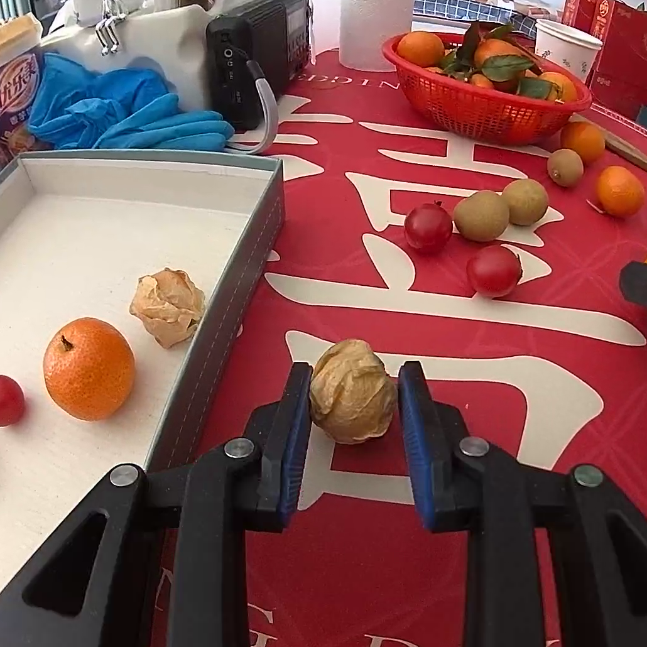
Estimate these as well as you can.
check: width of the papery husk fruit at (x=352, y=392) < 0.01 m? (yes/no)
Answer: no
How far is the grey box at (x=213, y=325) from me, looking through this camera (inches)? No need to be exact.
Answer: 5 in
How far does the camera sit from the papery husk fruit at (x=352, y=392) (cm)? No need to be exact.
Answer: 10 cm
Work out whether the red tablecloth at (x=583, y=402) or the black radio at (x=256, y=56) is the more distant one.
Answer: the black radio
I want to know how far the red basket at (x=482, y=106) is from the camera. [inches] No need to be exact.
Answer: 9 in
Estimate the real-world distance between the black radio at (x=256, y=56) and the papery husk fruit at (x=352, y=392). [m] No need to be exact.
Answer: 0.23 m
